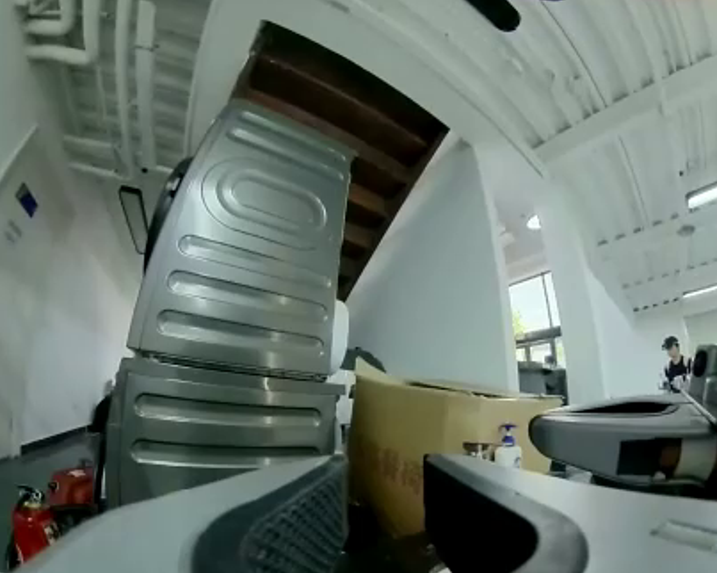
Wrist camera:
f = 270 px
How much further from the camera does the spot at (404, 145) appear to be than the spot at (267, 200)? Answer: 0.98 meters
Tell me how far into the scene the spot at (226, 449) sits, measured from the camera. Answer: 0.48 meters
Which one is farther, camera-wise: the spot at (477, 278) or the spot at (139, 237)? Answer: the spot at (139, 237)
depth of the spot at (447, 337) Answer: 1.34 meters
